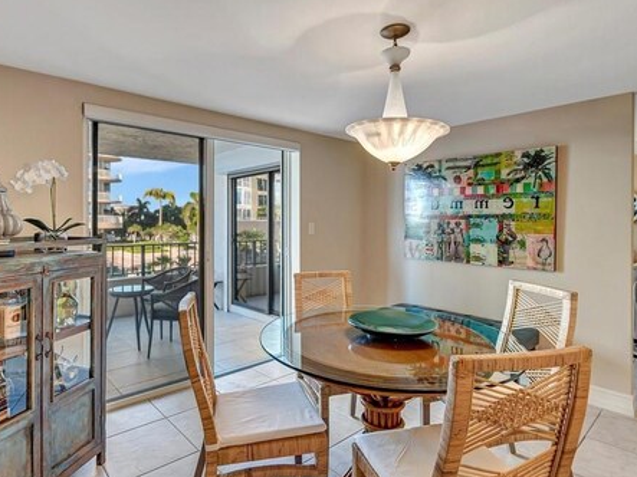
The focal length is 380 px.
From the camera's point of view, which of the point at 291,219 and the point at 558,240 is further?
the point at 291,219

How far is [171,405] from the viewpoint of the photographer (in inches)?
105

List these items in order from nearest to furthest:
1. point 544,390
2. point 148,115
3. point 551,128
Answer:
point 544,390 → point 148,115 → point 551,128

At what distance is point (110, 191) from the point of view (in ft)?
8.24

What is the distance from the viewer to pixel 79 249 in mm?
2328

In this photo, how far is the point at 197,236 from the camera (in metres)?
3.04

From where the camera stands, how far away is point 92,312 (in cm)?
193

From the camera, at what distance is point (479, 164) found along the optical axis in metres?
3.51

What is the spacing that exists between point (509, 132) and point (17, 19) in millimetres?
3469

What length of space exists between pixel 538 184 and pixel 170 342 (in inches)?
126

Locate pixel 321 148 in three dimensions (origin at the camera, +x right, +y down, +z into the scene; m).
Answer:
(0.01, -0.94, 3.93)

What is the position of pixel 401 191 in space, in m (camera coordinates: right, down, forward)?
(0.85, -0.50, 4.12)

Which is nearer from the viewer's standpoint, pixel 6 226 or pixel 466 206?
pixel 6 226

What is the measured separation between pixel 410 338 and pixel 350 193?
2500mm

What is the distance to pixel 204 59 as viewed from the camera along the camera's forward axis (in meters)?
1.98

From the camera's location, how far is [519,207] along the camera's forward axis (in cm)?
332

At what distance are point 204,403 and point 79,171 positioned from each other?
5.58 ft

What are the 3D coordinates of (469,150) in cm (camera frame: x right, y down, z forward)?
(135, -81, 360)

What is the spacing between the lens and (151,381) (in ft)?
9.36

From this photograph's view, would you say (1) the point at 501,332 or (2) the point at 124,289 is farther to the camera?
(2) the point at 124,289

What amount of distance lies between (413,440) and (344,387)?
35cm

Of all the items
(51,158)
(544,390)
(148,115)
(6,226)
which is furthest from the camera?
(148,115)

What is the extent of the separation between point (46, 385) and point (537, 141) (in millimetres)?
3671
